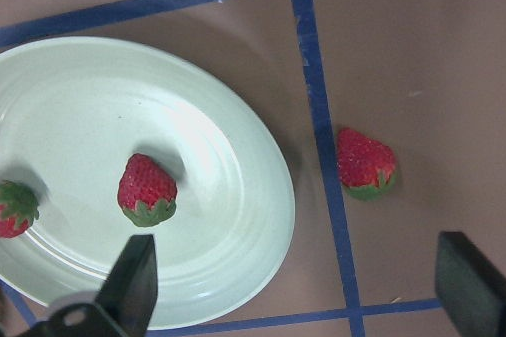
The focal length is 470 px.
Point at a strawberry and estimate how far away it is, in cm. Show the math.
Position in the image: (146, 197)
Endpoints: (124, 171), (169, 217)
Apparent size = √((169 − 124)² + (217 − 171)²) = 64 px
Physical size ≈ 3.4 cm
Depth = focal length × physical size ÷ apparent size = 470 × 3.4 ÷ 64 = 25.0 cm
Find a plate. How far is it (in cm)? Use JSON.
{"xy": [52, 115], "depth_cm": 24.9}
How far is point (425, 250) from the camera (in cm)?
29.5
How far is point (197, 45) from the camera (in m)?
0.233
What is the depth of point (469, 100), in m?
0.242
